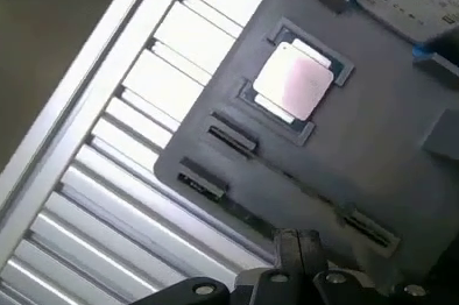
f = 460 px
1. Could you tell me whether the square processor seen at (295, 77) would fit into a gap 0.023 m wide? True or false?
False.
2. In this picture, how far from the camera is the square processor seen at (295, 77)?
11.6 in or so.
